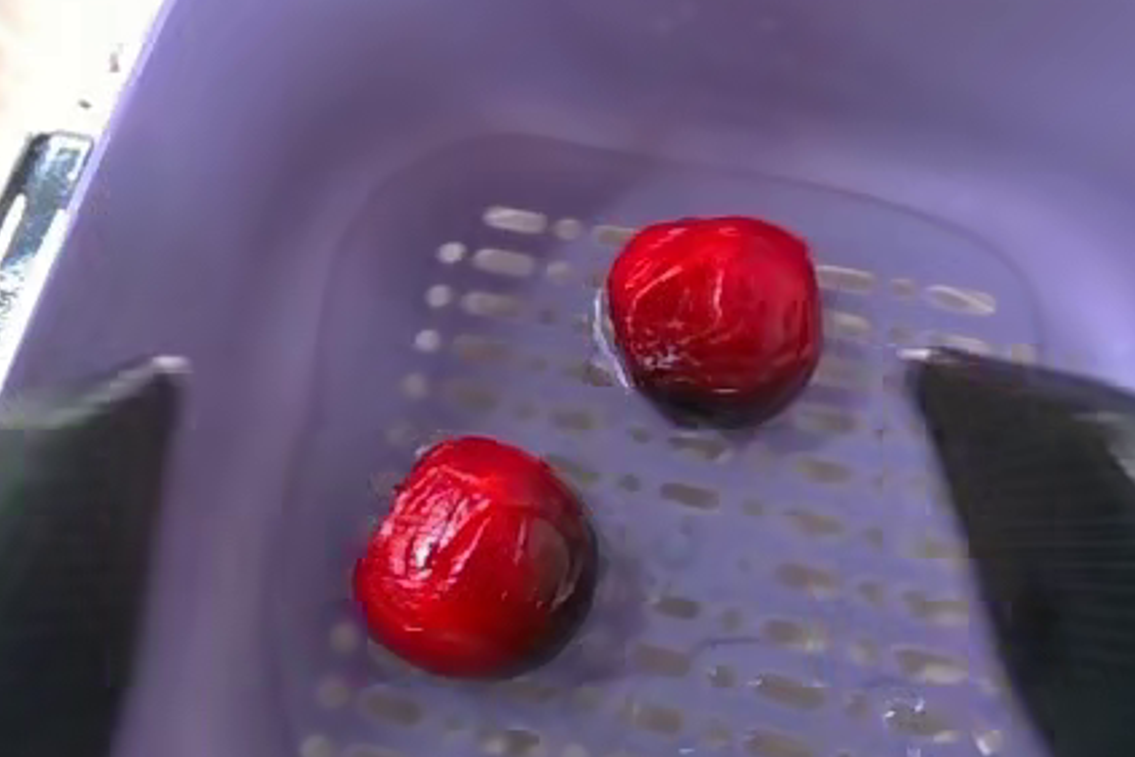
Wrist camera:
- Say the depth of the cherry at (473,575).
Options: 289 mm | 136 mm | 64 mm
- 136 mm
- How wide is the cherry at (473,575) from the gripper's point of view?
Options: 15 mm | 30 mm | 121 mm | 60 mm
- 30 mm
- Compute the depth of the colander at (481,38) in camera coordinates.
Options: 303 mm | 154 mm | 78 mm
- 154 mm
